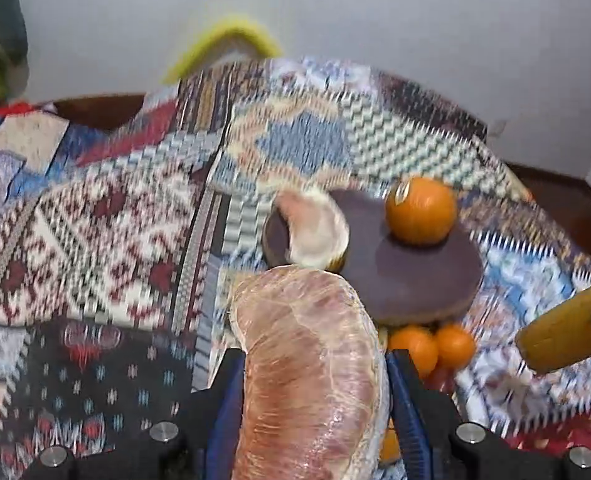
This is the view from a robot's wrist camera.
- which farther pixel column 576, row 180 vs pixel column 216, row 476: Pixel column 576, row 180.
- camera depth of pixel column 160, row 26: 48.3 inches.
- pixel column 325, row 434 depth value: 3.7 inches.
- sensor-to-pixel column 77, row 120 distance: 32.3 inches.
